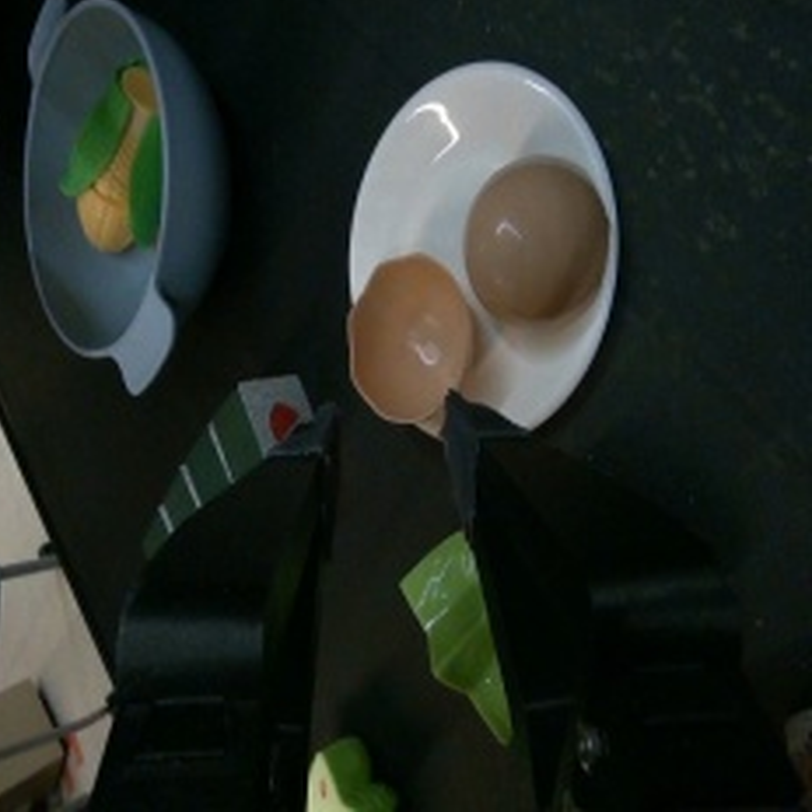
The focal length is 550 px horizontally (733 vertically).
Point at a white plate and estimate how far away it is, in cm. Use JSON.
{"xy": [421, 183], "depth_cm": 22.1}
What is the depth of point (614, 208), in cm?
17.4
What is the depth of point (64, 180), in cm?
31.5
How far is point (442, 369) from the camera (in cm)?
20.1
